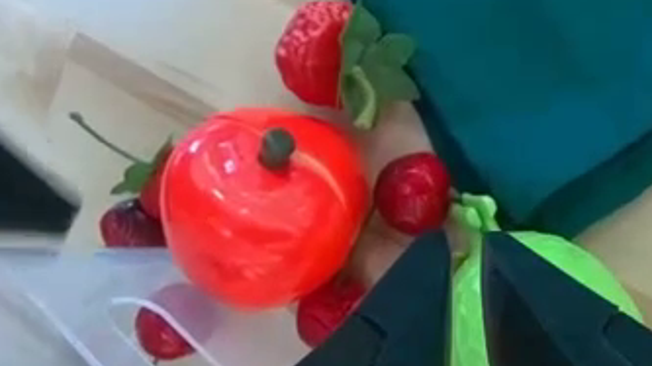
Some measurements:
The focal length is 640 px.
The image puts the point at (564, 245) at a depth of 15.1 centimeters.
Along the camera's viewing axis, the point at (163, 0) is 24.7 centimeters out.
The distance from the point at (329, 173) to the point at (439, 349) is 10.9 centimeters.
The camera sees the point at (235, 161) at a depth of 17.1 centimeters.
